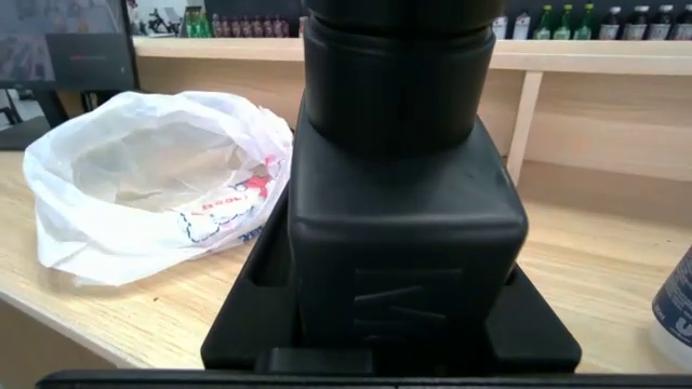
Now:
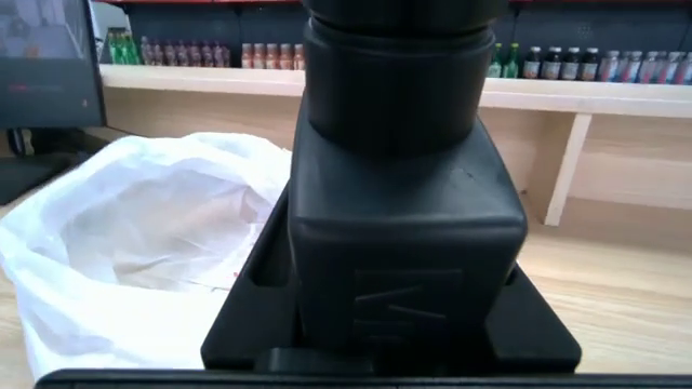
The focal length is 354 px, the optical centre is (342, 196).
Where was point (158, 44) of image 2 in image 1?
[226, 21]
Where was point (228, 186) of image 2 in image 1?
[221, 139]
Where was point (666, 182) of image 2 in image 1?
[658, 148]
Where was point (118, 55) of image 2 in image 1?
[193, 32]
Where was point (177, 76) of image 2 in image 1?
[191, 45]
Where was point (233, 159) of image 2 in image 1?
[215, 114]
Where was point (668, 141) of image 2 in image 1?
[658, 101]
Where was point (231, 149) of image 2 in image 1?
[215, 105]
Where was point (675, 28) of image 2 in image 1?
out of view
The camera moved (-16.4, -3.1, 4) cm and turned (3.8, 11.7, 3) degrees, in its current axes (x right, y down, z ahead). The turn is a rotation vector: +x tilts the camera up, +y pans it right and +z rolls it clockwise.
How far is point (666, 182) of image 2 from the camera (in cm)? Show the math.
Match in image 1: (658, 148)
Lens distortion: small
Without the rotation = (658, 148) rotated by (-3.8, -11.7, -3) degrees = (543, 164)
Shift in x = 543 - 666 = -123 px
Pixels from centre = 543 - 342 = 201 px
Depth = (focal length * move right - pixels from centre * move ahead) / shift = (354 * (-16.4) - 201 * 4) / (-123) = (-5805.6 - 804) / (-123) = -6609.6 / (-123) = 53.7 cm
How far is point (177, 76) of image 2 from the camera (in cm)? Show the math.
Match in image 1: (191, 45)
Lens distortion: small
Without the rotation = (191, 45) rotated by (-3.8, -11.7, -3) degrees = (93, 67)
Shift in x = 93 - 177 = -84 px
Pixels from centre = 93 - 342 = -249 px
Depth = (focal length * move right - pixels from centre * move ahead) / shift = (354 * (-16.4) - (-249) * 4) / (-84) = (-5805.6 - (-996)) / (-84) = -4809.6 / (-84) = 57.3 cm
